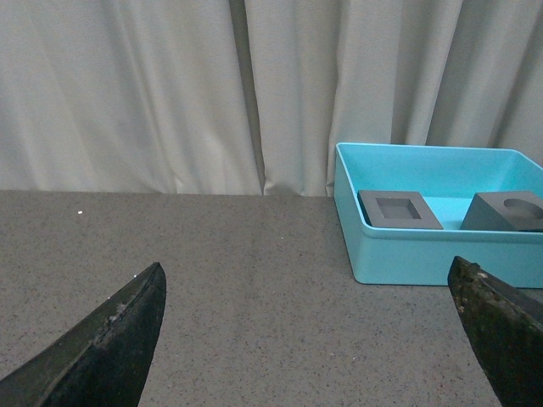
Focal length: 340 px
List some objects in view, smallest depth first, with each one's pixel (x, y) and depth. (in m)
1. light blue plastic bin: [359, 261], 0.433 m
2. dark gray foam block: [406, 209], 0.473 m
3. dark gray foam block: [512, 210], 0.489 m
4. gray curtain: [234, 97], 0.524 m

